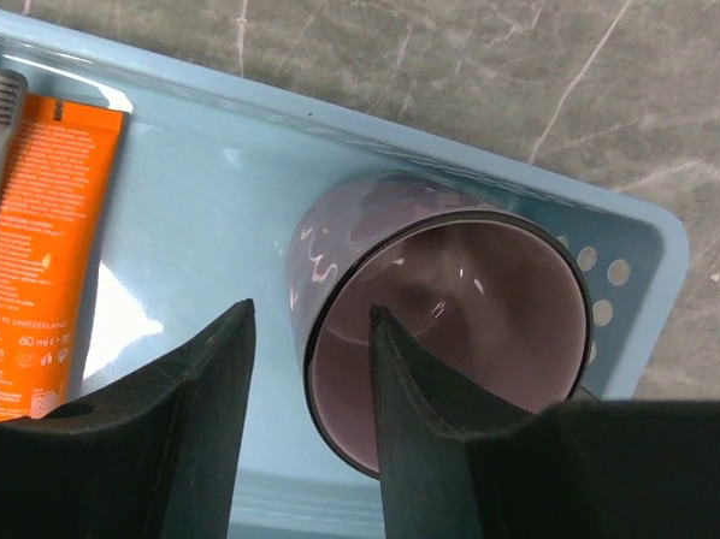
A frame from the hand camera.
Q1. From the tips of the fingers, how far forward along the approach axis is the orange tube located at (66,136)? No need to be exact.
A1. 71 millimetres

Q2. right of the claw: the tray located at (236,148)?
A2. no

Q3. How much approach distance remains between the fingertips and the tray? No need to be exact.
A3. 83 millimetres

Q4. I'm aiming for the orange tube: left or right from here?
A4. left

